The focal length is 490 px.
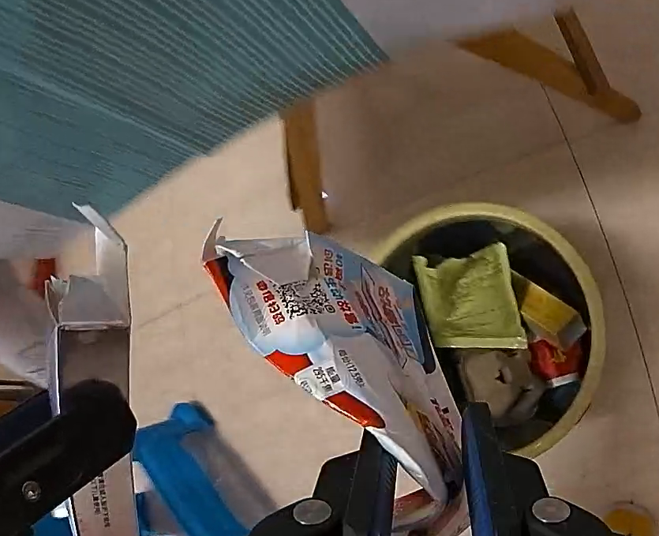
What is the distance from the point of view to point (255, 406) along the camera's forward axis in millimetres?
965

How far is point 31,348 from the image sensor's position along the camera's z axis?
0.45 m

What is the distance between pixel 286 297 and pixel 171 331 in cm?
108.7

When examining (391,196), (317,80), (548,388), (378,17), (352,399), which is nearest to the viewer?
(352,399)

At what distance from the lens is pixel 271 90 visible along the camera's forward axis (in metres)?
0.23

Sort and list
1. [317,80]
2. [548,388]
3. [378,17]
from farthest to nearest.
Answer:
[548,388] > [317,80] > [378,17]

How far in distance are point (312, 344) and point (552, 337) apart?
0.50m

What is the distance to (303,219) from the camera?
2.855ft

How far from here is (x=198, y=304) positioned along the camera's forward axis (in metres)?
1.08

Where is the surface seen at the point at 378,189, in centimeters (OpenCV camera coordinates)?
(8.5, -14.0, 85.8)

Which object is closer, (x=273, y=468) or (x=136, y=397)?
(x=273, y=468)

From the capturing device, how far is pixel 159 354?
114.0 cm

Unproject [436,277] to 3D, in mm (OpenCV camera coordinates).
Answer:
(129, 11, 575)

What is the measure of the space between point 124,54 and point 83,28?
2.5 centimetres

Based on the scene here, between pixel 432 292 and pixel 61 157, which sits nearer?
pixel 61 157

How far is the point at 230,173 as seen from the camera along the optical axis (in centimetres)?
107.4

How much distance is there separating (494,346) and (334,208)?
44.2 cm

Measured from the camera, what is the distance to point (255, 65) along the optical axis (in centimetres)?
21.1

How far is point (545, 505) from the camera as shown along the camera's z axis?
7.3cm

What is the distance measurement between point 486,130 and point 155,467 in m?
0.85

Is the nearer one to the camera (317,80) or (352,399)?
(352,399)

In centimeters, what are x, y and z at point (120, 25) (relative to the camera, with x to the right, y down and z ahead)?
(-9.0, -9.8, 16.8)

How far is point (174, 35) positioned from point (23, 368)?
1.403 ft
